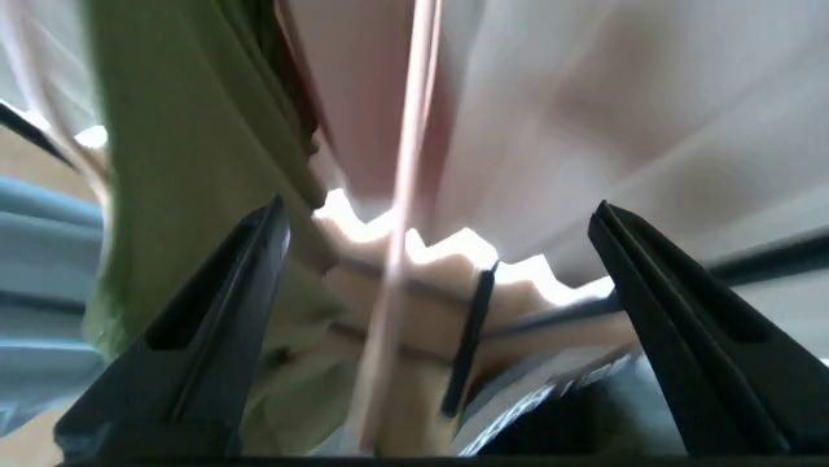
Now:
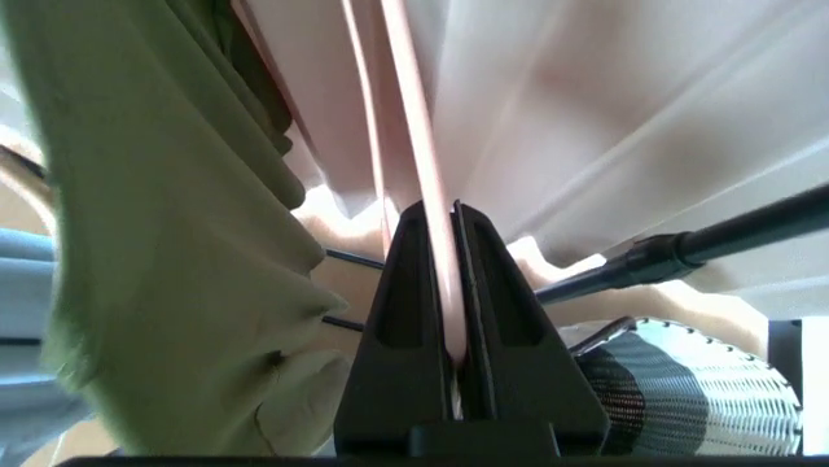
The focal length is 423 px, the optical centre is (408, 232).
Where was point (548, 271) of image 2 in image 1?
[556, 292]
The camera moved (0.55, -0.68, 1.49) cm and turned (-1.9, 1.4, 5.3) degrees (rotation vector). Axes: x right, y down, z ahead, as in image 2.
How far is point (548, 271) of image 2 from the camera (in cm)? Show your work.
Match in image 1: (556, 292)
Lens distortion: small
Corrected for the turn = (556, 292) rotated by (1.9, -1.4, -5.3) degrees = (548, 264)
Shift in y = 264 - 271 = -7 px, too small to triangulate
Depth ≈ 103.2 cm
